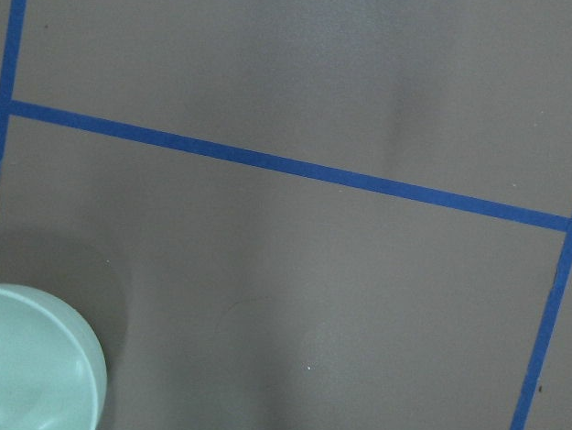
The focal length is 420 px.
| the spot at (133, 346) camera range | 303 millimeters |
| camera range to the spot at (428, 395) | 306 millimeters |
| the spot at (174, 402) depth from viewpoint | 308 millimeters |
| sensor-to-spot at (375, 290) distance | 297 millimeters |
| depth at the spot at (301, 180) | 288 millimeters |
| viewer distance to the spot at (145, 310) | 300 millimeters |
| the spot at (242, 280) depth | 297 millimeters |
